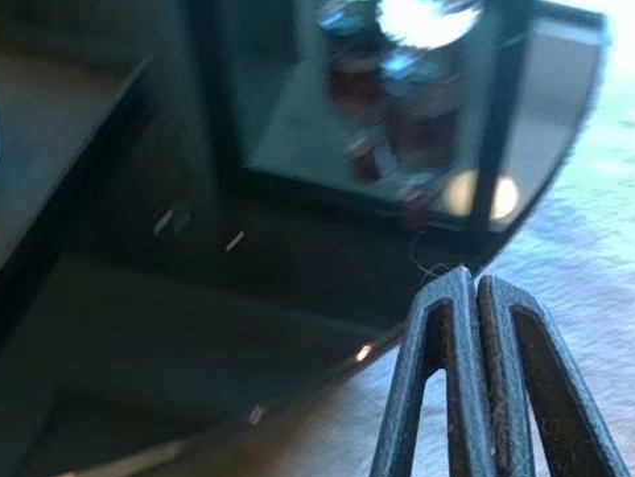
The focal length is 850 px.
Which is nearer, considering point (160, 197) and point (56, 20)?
point (160, 197)

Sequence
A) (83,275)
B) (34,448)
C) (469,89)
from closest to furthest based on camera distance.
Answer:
(34,448) < (83,275) < (469,89)

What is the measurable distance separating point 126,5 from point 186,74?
8.9 cm

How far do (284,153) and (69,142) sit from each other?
129 millimetres

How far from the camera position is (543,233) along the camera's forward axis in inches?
41.85

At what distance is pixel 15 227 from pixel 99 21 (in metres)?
0.193

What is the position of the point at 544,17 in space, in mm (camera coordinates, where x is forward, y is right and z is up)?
(629, 167, 160)

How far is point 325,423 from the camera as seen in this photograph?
906 mm

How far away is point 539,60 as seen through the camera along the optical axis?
0.598m

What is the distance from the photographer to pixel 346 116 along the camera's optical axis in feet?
1.841

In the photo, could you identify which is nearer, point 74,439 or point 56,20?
point 74,439

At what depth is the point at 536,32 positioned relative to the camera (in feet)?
2.025

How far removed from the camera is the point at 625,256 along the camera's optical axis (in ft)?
3.399

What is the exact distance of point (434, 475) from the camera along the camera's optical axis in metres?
0.860

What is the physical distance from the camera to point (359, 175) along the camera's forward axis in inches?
20.73

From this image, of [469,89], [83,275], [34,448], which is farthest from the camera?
[469,89]

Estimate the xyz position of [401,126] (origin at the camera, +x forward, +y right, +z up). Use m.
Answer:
(0.552, 0.055, 0.070)

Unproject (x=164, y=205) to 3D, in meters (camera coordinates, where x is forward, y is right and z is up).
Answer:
(0.515, -0.088, 0.018)

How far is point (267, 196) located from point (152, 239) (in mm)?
71

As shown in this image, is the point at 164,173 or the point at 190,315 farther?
the point at 164,173

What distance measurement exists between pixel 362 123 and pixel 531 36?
15.3 cm

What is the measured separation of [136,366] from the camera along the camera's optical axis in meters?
0.441

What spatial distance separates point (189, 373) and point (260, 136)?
17.7cm
